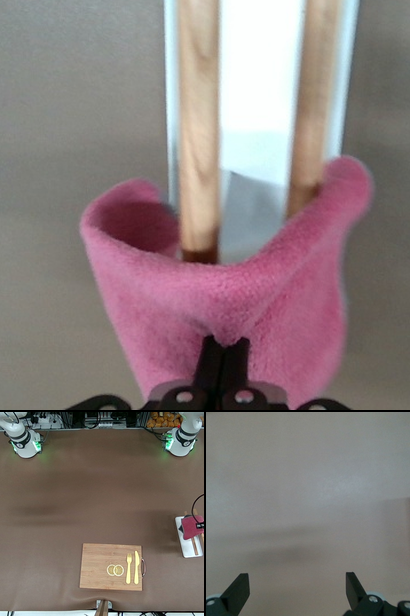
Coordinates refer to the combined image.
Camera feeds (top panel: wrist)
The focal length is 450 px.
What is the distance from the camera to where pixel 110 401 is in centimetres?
11.7

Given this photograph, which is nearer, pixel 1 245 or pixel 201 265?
pixel 201 265

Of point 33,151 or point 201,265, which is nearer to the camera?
point 201,265

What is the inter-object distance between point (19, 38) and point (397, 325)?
31.7cm

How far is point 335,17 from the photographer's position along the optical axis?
0.156m

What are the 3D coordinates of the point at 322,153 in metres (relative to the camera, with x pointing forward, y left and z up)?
(0.176, -0.048, 0.021)

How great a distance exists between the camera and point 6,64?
28.4cm

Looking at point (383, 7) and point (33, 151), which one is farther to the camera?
point (33, 151)

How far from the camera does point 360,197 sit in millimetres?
179

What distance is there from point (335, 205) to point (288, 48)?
12.2 cm

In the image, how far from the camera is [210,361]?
5.57 inches

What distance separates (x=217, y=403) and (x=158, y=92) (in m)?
0.198

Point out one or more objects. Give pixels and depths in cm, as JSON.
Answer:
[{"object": "chopsticks", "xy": [194, 83], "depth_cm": 14.1}, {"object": "cloth", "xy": [279, 282], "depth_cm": 15.0}]

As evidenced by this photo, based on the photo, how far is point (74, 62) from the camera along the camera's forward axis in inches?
10.92

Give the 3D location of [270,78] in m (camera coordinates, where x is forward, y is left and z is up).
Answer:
(0.261, -0.039, 0.075)

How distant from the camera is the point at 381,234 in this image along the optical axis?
0.290m

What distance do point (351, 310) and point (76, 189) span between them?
21.2 cm

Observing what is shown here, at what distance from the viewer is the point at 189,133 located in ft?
0.484
